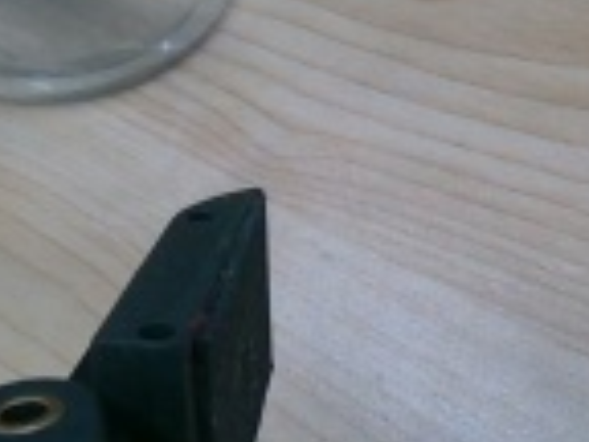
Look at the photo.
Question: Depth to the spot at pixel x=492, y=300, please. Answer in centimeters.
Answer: 15.7 centimeters

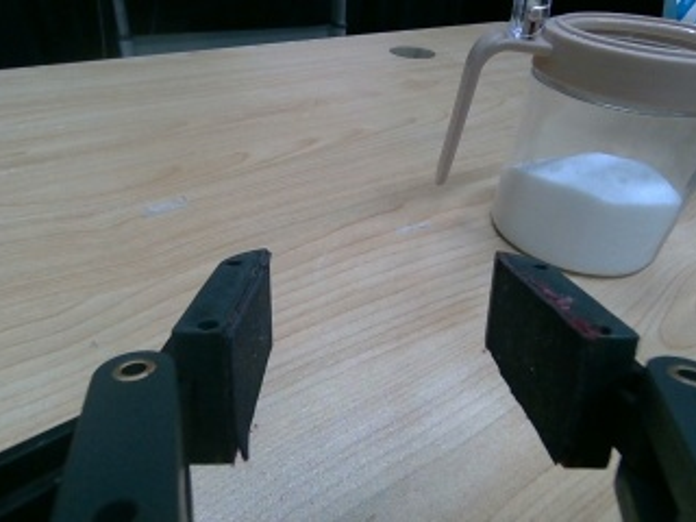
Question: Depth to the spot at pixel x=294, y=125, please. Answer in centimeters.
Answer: 32.9 centimeters

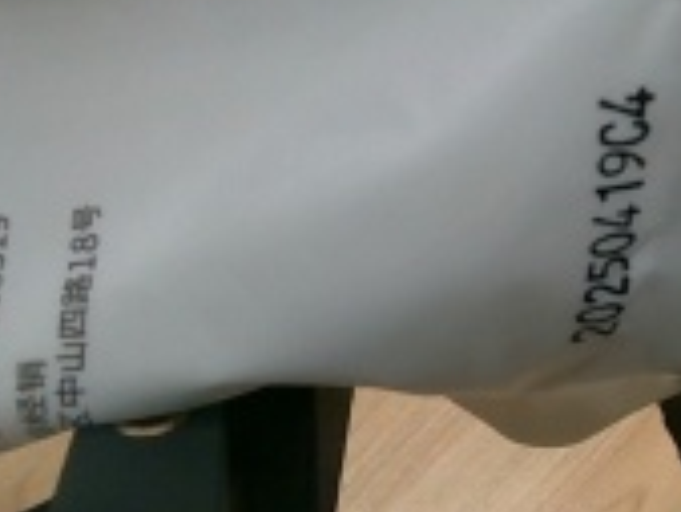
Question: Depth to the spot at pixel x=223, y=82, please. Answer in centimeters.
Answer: 6.1 centimeters

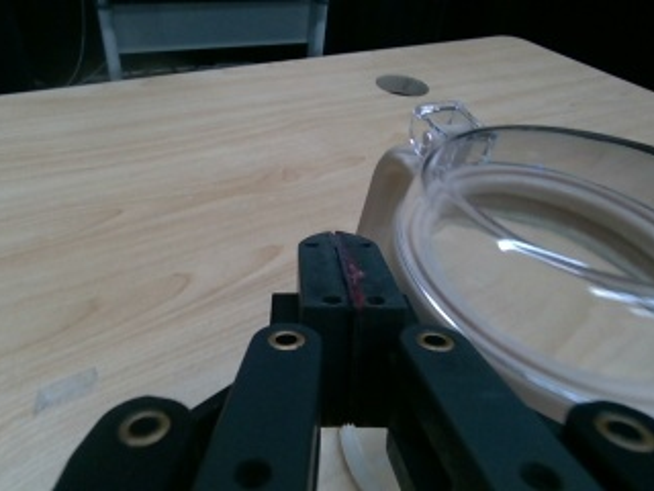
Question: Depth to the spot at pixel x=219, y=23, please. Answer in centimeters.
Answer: 146.4 centimeters

